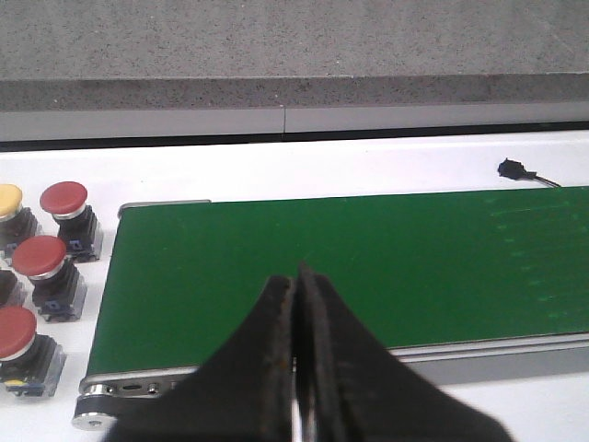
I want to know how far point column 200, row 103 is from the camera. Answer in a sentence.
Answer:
The z-distance from the camera to point column 200, row 103 is 52.7 centimetres.
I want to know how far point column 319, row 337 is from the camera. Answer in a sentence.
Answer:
The z-distance from the camera to point column 319, row 337 is 8.1 centimetres.
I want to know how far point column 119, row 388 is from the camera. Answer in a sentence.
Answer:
The z-distance from the camera to point column 119, row 388 is 30.1 centimetres.
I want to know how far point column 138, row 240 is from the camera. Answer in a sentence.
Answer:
The z-distance from the camera to point column 138, row 240 is 37.5 centimetres.
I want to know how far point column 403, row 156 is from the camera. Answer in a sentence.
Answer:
The z-distance from the camera to point column 403, row 156 is 57.6 centimetres.
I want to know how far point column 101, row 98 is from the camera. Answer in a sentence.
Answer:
The z-distance from the camera to point column 101, row 98 is 50.9 centimetres.
